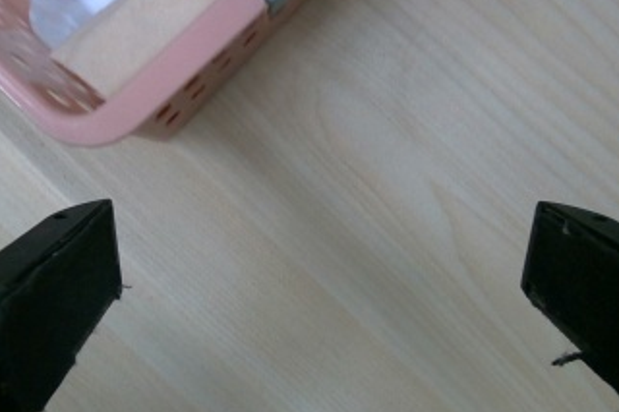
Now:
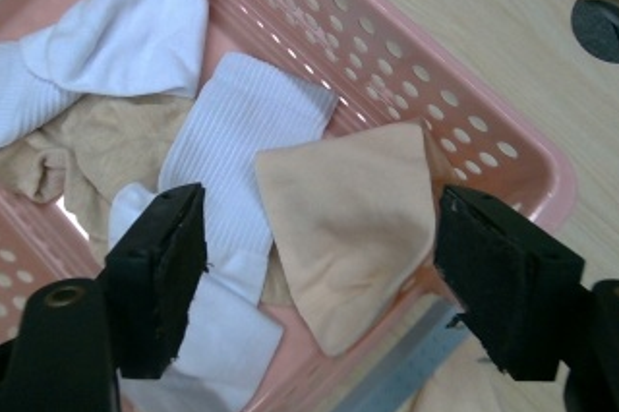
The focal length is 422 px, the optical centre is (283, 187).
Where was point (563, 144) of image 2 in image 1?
out of view
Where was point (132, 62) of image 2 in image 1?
out of view
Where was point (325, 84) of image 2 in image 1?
out of view
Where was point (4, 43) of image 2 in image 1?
out of view
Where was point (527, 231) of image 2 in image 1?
on the gripper
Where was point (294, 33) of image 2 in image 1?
out of view
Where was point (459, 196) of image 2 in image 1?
on the gripper
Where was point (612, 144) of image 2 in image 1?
out of view
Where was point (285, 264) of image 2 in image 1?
out of view
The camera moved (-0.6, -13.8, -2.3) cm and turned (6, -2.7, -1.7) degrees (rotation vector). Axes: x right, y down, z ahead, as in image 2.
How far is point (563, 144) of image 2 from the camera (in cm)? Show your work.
In image 1: out of view, so can't triangulate
Estimated depth: about 23.1 cm
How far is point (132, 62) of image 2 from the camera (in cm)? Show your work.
In image 1: out of view, so can't triangulate
Estimated depth: about 23.0 cm
